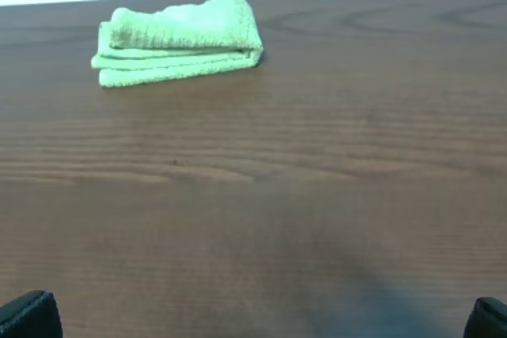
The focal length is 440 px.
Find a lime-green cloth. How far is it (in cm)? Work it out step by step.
Pixel: (190, 40)
Opposite edges: (98, 50), (256, 29)
Span in pixels = sqrt((256 - 98)^2 + (50 - 29)^2) = 159 px
Actual span: about 15.3 cm
Depth = focal length * actual span / span in pixels = 440 * 15.3 / 159 = 42.3 cm
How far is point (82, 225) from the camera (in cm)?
30.3
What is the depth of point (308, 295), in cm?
25.3
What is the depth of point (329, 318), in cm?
24.1
